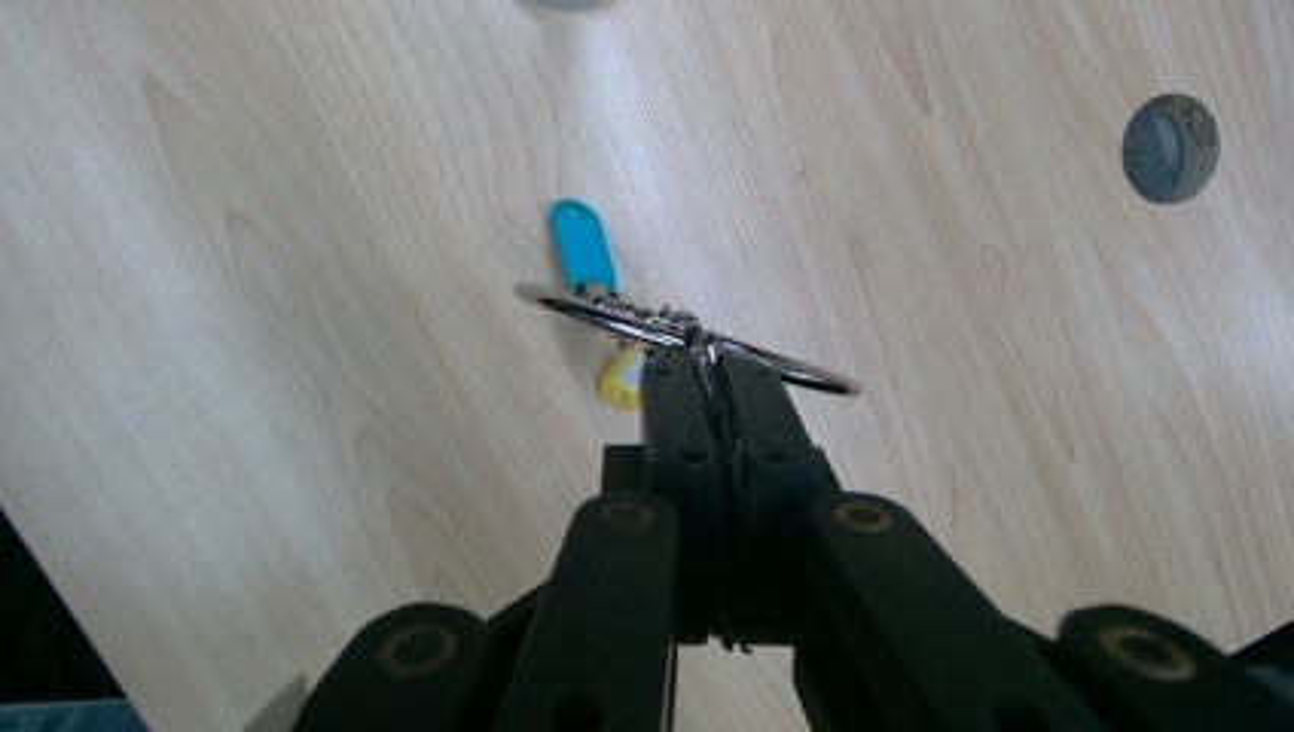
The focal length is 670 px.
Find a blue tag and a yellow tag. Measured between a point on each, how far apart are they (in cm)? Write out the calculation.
Blue tag: pixel (578, 227), depth: about 26.6 cm
Yellow tag: pixel (618, 385), depth: about 27.3 cm
Offset in the image plane: about 6.6 cm
Depth offset = 27.3 - 26.6 = 0.7 cm
Distance = sqrt(offset in the image plane^2 + depth offset^2) = sqrt(6.6^2 + 0.7^2) = 6.6 cm
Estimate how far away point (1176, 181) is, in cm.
30.8
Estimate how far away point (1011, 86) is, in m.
0.289
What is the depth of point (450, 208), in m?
0.264
